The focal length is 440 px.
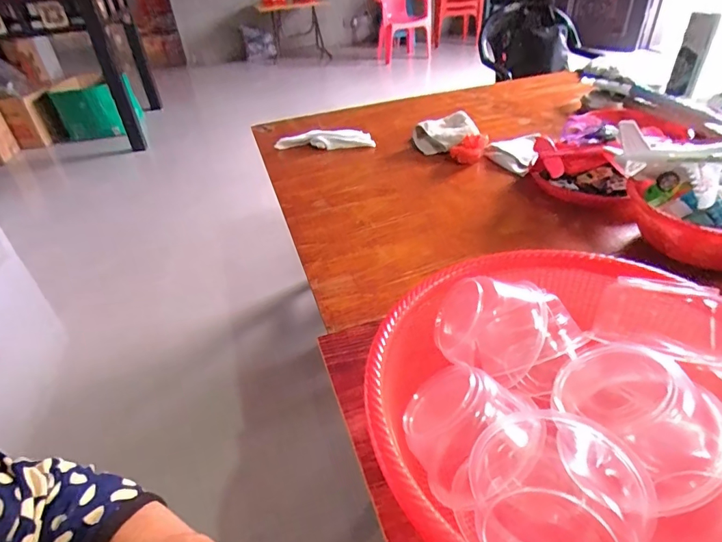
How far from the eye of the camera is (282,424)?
3.698 feet

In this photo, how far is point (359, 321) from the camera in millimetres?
600

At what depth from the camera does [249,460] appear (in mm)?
1113

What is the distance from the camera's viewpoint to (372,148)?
109.5 centimetres

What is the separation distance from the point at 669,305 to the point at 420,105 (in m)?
1.067

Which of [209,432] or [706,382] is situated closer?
[706,382]

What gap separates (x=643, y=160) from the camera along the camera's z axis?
2.156 feet

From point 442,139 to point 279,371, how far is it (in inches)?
28.68

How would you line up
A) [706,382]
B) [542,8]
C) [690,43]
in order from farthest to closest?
[542,8] > [690,43] > [706,382]

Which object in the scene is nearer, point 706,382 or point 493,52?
point 706,382

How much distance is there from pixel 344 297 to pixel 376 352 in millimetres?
258

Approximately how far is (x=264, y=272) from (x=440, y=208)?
109.6 cm

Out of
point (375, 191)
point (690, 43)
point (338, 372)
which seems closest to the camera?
point (338, 372)

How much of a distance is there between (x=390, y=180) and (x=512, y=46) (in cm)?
131.8

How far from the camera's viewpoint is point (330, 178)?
96.1 centimetres

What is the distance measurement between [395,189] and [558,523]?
0.695m

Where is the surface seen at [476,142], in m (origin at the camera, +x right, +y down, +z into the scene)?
(0.248, -0.276, 0.951)

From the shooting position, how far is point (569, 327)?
17.01 inches

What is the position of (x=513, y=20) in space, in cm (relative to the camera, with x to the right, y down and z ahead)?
(62.7, -102.8, 181.4)

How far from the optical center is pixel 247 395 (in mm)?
1162

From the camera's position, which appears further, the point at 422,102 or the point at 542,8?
the point at 542,8

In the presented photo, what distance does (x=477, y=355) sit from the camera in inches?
18.15

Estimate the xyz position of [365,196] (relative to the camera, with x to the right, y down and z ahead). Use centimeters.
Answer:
(0.9, -15.2, 90.6)
